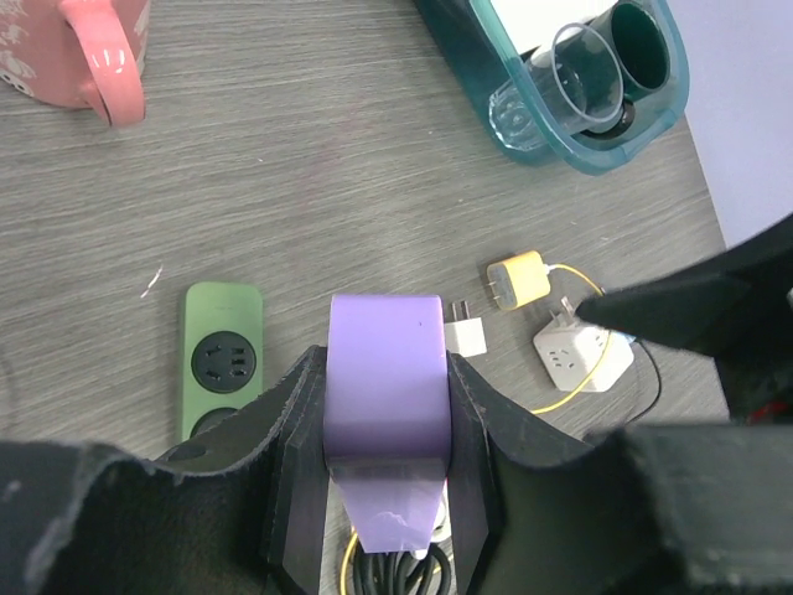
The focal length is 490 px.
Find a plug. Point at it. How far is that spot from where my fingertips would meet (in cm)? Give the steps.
Where the fingertips would meet: pixel (386, 359), depth ≈ 14.9 cm
Plug: pixel (518, 282), depth ≈ 41.1 cm
Forward = object depth - fingertip depth = 41.1 - 14.9 = 26.2 cm
Right of the fingertips ≈ 10.5 cm
Down from the fingertips ≈ -3.4 cm
Distance = sqrt(forward^2 + right^2 + down^2) = sqrt(26.2^2 + 10.5^2 + (-3.4)^2) = 28.4 cm
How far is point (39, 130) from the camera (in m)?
0.279
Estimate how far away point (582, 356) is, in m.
0.403
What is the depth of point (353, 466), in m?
0.120
